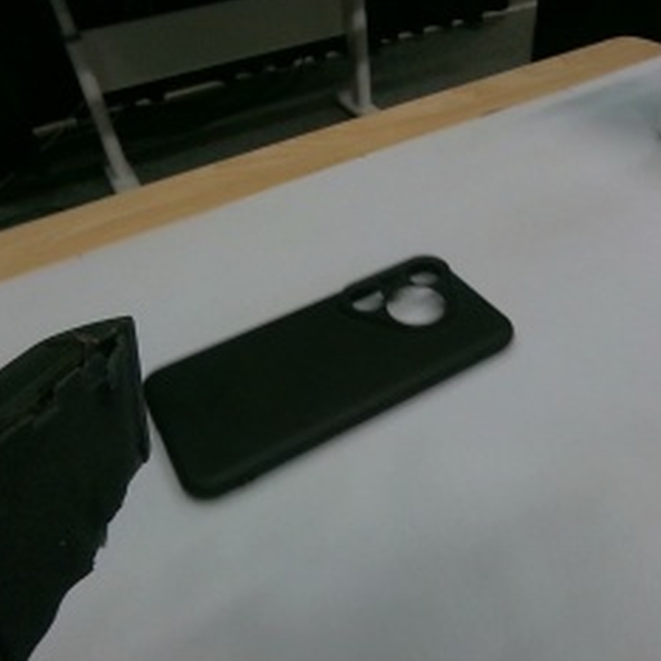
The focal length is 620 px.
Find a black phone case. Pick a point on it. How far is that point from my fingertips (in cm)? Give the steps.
Where the fingertips would meet: pixel (439, 363), depth ≈ 11.4 cm
Black phone case: pixel (252, 399), depth ≈ 26.5 cm
Ahead = object depth - fingertip depth = 26.5 - 11.4 = 15.1 cm
Right of the fingertips ≈ -6.8 cm
Down from the fingertips ≈ 2.6 cm
Straight-line distance = √(ahead² + right² + down²) = √(15.1² + (-6.8)² + 2.6²) = 16.8 cm
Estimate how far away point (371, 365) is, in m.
0.277
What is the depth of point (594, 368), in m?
0.282
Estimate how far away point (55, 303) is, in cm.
33.4
